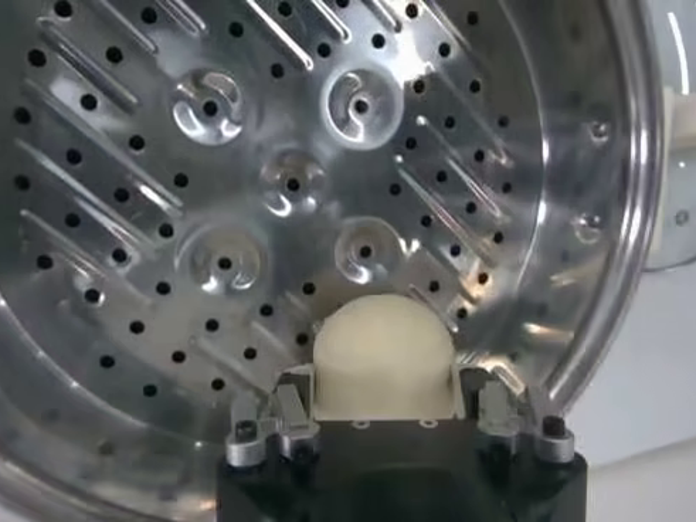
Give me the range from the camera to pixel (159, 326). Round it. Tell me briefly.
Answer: It's roughly 23 centimeters from the lens.
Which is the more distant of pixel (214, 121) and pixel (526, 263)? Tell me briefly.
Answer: Pixel (526, 263) is more distant.
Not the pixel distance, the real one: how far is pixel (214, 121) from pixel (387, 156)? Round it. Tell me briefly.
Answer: It's about 9 centimeters.
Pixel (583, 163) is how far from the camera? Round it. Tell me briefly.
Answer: Roughly 23 centimeters from the viewpoint.
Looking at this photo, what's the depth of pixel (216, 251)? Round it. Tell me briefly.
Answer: Approximately 23 centimeters.
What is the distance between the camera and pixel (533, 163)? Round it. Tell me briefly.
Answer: It's about 25 centimeters away.
